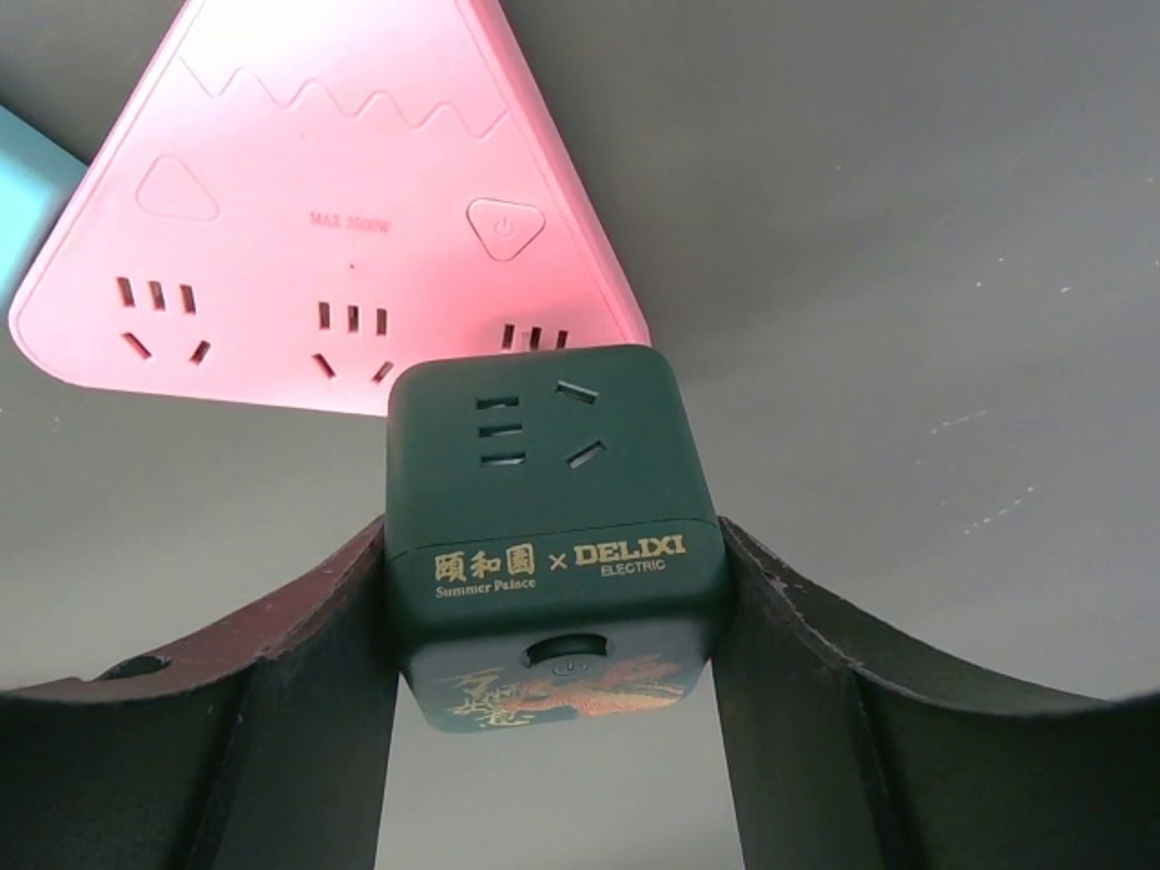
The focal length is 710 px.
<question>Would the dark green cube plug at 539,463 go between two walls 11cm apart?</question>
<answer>Yes</answer>
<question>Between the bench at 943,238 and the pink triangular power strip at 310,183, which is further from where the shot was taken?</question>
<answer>I think the bench.</answer>
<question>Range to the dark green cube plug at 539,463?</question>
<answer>12.6cm from the camera.</answer>
